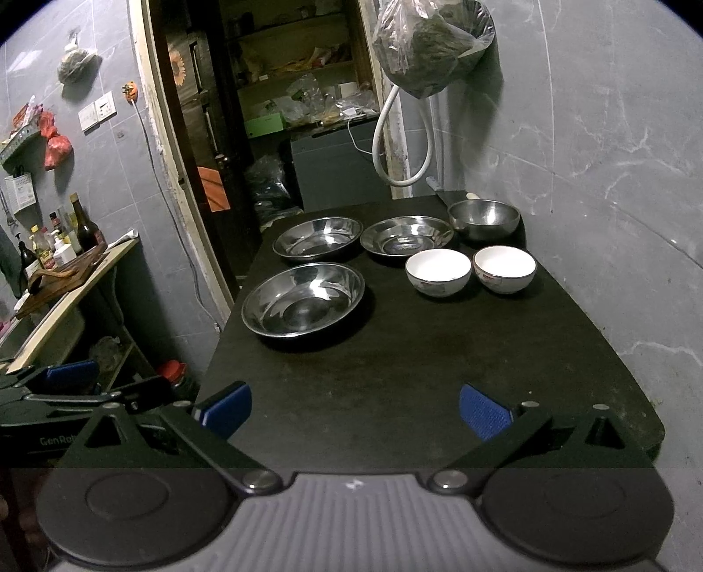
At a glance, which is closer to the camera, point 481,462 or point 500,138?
point 481,462

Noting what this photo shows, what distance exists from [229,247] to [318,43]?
1441mm

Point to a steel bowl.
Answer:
(483, 218)

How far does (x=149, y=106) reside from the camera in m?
0.762

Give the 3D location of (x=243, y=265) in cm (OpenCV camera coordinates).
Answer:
(-69.8, -24.2, 192.2)

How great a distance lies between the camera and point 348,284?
0.449m

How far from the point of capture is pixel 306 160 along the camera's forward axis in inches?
50.51

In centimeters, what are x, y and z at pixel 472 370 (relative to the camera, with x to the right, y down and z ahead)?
(11.8, 6.7, 31.6)

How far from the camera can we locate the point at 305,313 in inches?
16.98

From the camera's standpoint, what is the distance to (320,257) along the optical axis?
54.9 cm

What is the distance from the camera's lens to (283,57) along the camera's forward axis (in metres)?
1.618

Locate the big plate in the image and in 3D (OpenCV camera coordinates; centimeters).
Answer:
[303, 299], at (-7.5, -0.7, 45.9)

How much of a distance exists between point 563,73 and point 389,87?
68.4 centimetres

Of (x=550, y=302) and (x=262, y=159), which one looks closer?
(x=550, y=302)

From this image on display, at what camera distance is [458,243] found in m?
0.541

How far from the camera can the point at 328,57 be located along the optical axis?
1.633m

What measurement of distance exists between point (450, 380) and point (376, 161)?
2.275ft

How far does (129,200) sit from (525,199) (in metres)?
1.200

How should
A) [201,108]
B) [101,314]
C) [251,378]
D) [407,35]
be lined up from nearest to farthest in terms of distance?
[251,378], [407,35], [101,314], [201,108]
